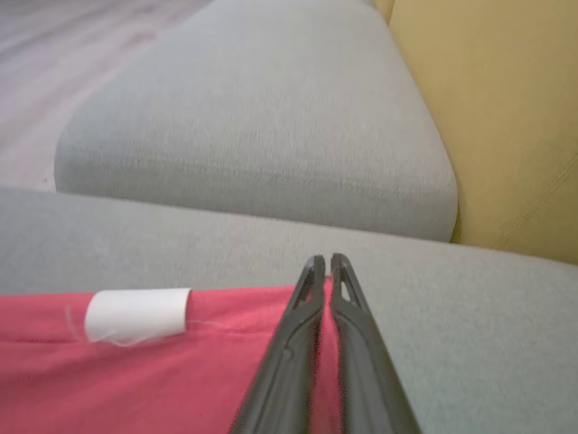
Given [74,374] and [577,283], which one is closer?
[74,374]

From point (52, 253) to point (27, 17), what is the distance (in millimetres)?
2198

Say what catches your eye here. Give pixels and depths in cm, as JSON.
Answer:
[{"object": "white tag", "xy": [137, 316], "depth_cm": 17.0}]

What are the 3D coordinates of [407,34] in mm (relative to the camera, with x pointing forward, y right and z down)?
(846, 340, -523)

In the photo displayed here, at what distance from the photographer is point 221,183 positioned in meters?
0.373

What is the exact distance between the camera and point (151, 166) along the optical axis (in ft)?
1.225

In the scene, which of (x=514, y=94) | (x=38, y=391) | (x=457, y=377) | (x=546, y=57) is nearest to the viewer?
(x=38, y=391)

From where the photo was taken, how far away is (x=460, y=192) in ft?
1.395

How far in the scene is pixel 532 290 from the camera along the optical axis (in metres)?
0.232

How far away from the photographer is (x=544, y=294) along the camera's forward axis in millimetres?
230

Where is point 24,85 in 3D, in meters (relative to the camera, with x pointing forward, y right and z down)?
(1.170, -0.948, -0.469)

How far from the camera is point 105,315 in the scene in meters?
0.170

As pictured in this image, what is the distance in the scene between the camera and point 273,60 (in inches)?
21.09

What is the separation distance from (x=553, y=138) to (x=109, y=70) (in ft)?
4.933

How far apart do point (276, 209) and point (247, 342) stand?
227 millimetres

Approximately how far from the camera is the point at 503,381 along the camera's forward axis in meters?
0.163

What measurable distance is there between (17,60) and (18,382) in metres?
1.673

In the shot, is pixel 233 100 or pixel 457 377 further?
pixel 233 100
